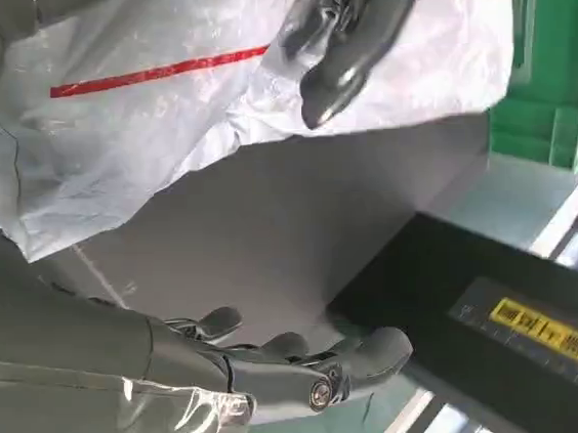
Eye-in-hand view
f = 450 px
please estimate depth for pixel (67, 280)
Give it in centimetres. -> 23.0 centimetres
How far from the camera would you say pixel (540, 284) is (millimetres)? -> 345 millimetres
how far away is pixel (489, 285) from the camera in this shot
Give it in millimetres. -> 359 millimetres
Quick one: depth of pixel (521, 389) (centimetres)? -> 29.7 centimetres
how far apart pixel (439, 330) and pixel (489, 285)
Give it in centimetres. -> 5.7 centimetres
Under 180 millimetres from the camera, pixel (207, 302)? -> no
